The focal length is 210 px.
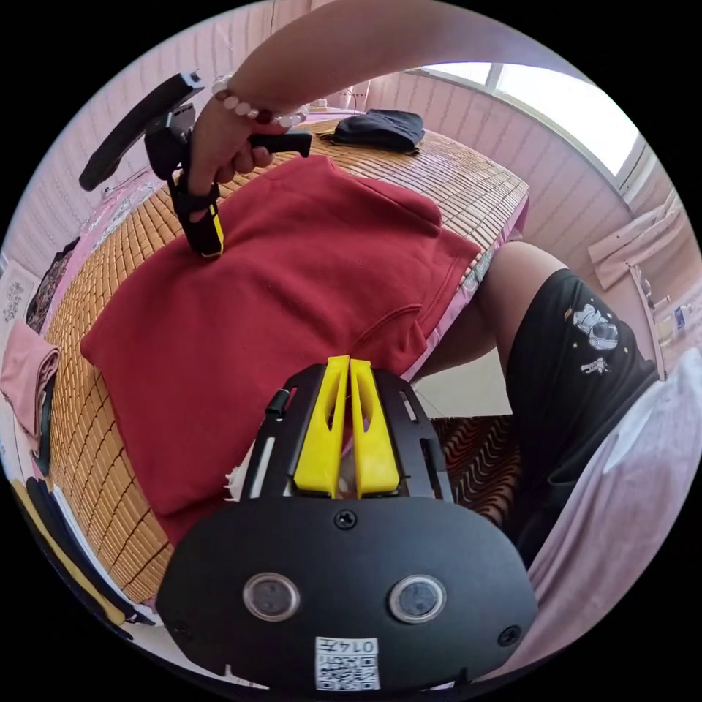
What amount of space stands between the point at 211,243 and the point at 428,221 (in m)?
0.254

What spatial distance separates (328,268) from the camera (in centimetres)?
18.9

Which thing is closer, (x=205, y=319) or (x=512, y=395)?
(x=205, y=319)

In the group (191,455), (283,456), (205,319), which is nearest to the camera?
(283,456)

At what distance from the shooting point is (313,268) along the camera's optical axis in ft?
0.621

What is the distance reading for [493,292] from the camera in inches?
10.53

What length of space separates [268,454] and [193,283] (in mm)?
212

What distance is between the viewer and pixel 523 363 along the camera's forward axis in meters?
0.201

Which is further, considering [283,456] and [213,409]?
[213,409]

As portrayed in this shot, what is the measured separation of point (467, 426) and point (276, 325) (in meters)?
0.354

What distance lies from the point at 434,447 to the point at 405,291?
149 millimetres

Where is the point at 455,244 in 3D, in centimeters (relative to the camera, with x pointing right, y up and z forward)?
(13.9, 15.4, 23.5)

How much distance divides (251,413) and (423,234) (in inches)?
10.12

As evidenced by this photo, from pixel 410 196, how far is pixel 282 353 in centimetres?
23.4

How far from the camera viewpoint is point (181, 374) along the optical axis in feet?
0.471

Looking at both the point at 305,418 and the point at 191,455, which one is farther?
the point at 191,455

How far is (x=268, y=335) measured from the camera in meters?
0.165

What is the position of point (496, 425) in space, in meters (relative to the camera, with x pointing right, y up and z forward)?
(0.220, -0.104, 0.264)

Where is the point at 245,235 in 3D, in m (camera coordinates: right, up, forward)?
(-0.130, 0.147, 0.200)

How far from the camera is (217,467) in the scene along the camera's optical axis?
12.4cm

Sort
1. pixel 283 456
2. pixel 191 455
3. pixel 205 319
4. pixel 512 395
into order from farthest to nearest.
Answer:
1. pixel 512 395
2. pixel 205 319
3. pixel 191 455
4. pixel 283 456

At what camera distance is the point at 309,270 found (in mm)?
188

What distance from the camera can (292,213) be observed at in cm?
20.3
